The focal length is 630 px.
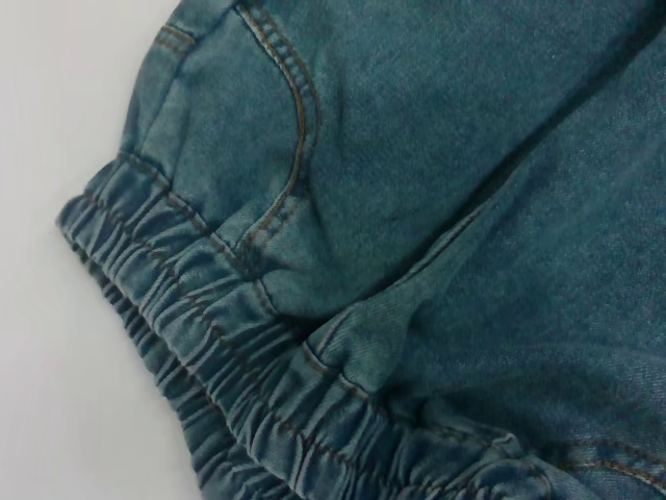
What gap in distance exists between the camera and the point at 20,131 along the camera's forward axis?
0.278 metres

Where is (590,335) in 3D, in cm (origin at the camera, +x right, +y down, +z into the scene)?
(9.6, 3.0, 23.3)

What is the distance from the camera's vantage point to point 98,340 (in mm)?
259

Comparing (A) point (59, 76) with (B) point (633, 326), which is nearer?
(B) point (633, 326)

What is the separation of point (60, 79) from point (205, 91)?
67 millimetres

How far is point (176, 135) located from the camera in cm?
26.3

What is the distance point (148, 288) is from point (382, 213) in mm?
96

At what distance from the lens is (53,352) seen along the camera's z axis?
0.260m

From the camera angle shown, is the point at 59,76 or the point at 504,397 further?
the point at 59,76

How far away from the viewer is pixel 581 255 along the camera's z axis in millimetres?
236

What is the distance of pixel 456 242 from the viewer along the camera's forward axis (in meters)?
0.236

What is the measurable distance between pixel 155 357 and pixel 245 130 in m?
0.099

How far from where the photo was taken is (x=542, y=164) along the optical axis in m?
0.232

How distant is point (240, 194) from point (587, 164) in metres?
0.132

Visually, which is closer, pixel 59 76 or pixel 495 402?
pixel 495 402

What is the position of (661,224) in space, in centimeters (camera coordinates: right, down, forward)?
(12.3, -1.1, 23.6)

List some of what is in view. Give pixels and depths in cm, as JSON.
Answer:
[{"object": "gathered waist", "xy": [209, 355], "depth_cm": 23.9}]

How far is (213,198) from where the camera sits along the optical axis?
258 mm
